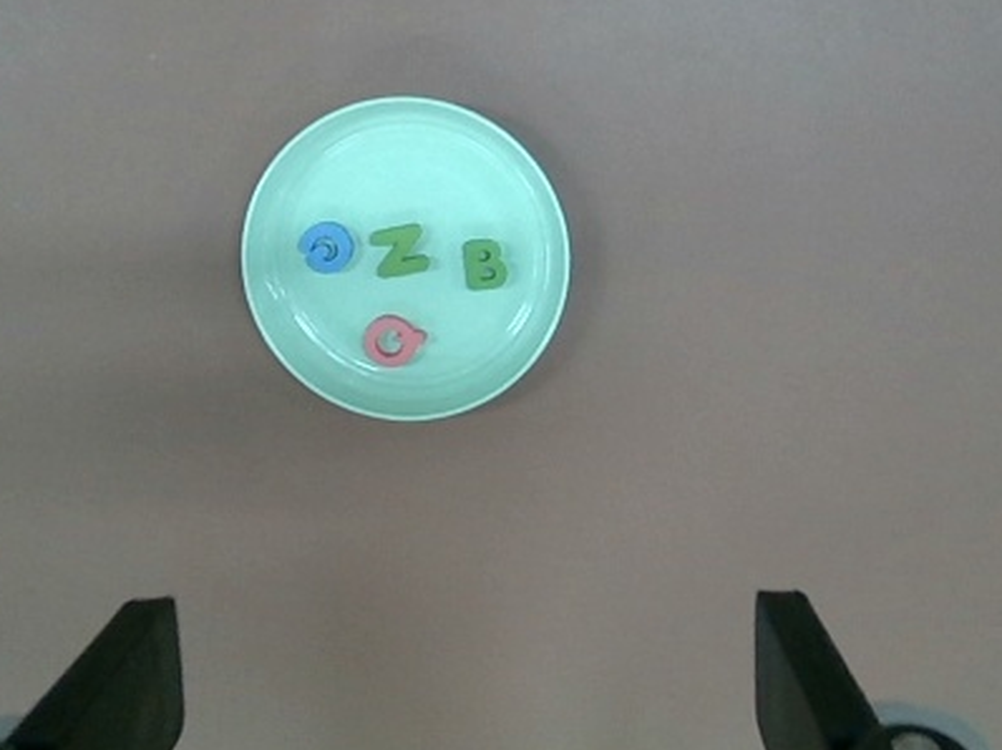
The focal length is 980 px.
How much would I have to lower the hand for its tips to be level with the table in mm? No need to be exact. The tips are 452mm up.
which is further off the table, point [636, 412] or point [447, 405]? Point [447, 405] is higher.
